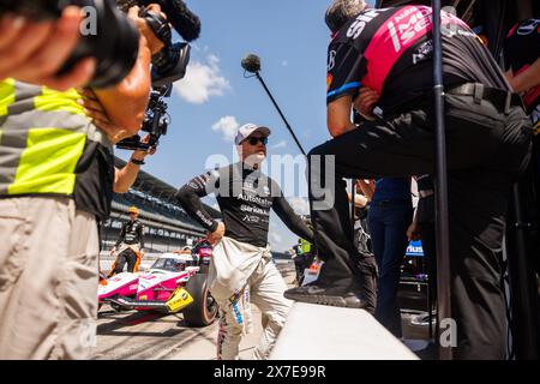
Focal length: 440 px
Question: Any idea how wide the man in black racing suit seen at (246, 237) is? A rough figure will do. Tell me briefly.
Answer: Probably around 2 ft.

Question: Check which of the man in black racing suit seen at (246, 237) and the black shoe seen at (327, 295) is farther from the camera. Tell me briefly.
Answer: the man in black racing suit

Question: What is the distance between the black shoe seen at (327, 295) and the man in black racing suit seen at (246, 237), measured point to point? A rough figure will do. Tell me briefly.
Answer: About 4 ft.

Question: How long does the black shoe seen at (327, 295) measure from end to end? A rough figure will do. Tell me briefly.
Answer: 1 ft.

